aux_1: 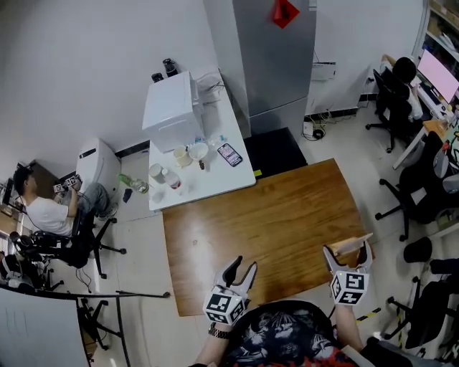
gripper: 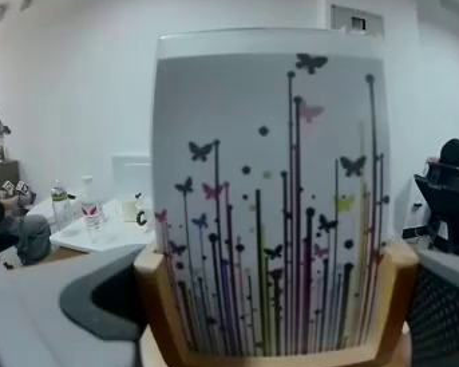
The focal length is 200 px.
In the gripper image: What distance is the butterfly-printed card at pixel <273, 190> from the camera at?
74 mm
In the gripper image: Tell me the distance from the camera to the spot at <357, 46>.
62 mm
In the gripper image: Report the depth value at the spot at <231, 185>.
77 mm
